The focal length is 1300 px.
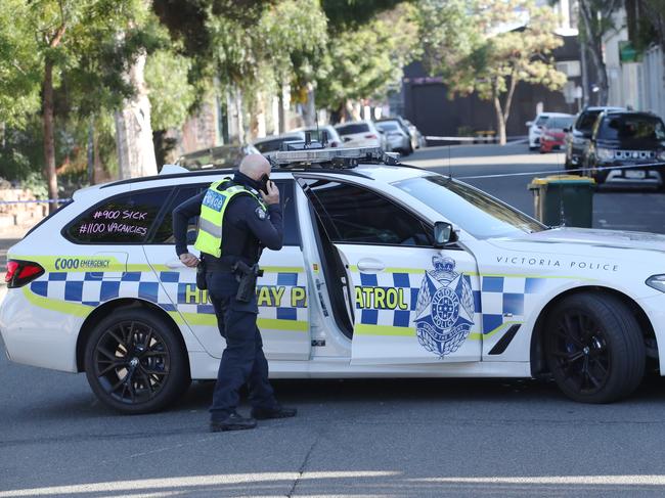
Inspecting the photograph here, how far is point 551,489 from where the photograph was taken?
6.00 meters

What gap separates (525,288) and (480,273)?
0.28 metres

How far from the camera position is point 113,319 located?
834cm

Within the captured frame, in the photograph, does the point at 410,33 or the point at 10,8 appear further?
the point at 410,33

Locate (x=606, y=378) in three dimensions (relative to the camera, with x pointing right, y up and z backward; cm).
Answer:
(160, -76, -761)

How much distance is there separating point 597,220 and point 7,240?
10116mm

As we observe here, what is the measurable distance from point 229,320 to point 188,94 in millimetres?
23007

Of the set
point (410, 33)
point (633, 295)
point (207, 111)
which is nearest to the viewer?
point (633, 295)

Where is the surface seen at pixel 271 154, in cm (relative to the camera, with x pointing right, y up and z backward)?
(-42, 65, -896)

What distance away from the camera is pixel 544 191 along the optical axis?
48.5ft

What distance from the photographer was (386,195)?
26.9 ft

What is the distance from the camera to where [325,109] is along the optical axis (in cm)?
7412

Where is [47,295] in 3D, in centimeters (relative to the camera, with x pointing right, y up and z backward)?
(-186, -30, -850)

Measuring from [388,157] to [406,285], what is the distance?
1.60 m

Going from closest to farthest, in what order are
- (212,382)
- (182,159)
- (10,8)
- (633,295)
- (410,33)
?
(633,295) → (212,382) → (10,8) → (182,159) → (410,33)

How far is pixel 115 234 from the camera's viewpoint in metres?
8.55

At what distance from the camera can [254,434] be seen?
24.9ft

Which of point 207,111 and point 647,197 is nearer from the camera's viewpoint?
point 647,197

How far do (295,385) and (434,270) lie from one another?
179 cm

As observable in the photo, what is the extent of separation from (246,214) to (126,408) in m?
1.76

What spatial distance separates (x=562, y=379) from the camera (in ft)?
25.6

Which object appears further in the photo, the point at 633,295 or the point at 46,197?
the point at 46,197

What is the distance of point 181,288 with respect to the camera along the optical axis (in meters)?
8.23
